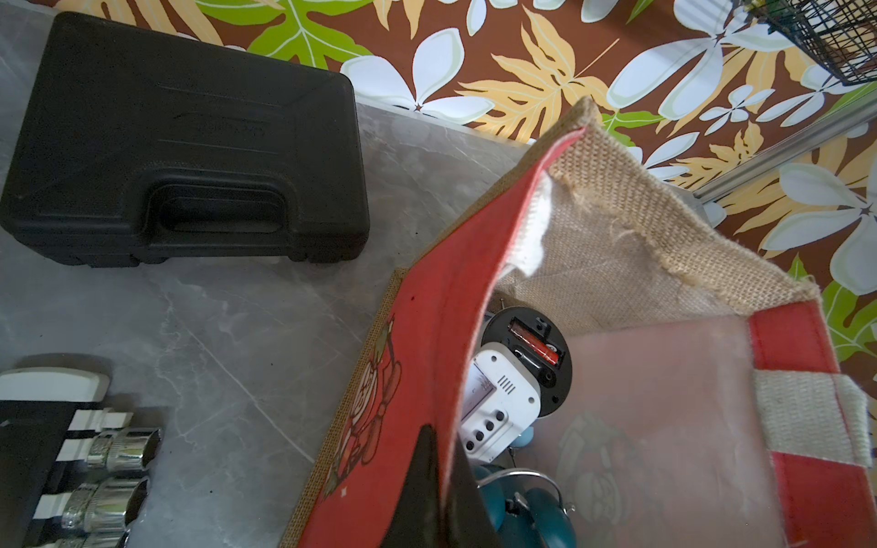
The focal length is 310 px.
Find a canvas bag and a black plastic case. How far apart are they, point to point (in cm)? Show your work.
Canvas bag: at (705, 442), depth ≈ 18.8 cm
Black plastic case: at (187, 149), depth ≈ 23.9 cm
Offset across the image ≈ 40.6 cm
Depth offset = 23.9 - 18.8 = 5.1 cm
Total distance = sqrt(offset across the image^2 + depth offset^2) = sqrt(40.6^2 + 5.1^2) = 40.9 cm
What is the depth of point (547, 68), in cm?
43.3
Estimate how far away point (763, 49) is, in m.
0.434
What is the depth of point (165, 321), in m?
0.250
